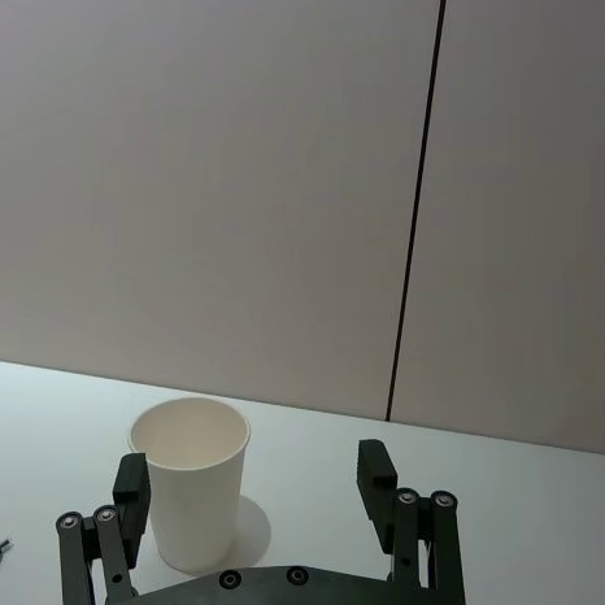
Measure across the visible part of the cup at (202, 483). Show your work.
Physical size ≈ 12.9 cm
Endpoints: (179, 398), (223, 559)
Apparent size = √((223 - 179)² + (559 - 398)²) = 167 px
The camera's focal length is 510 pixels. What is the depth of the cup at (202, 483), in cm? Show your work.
Depth = focal length · physical size / apparent size = 510 · 12.9 / 167 = 39.4 cm
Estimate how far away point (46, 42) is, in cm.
50.3
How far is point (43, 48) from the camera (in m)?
0.507
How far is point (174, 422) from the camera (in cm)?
40.8
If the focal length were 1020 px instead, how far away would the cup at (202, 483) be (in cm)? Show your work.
Depth = focal length · physical size / apparent size = 1020 · 12.9 / 167 = 78.8 cm
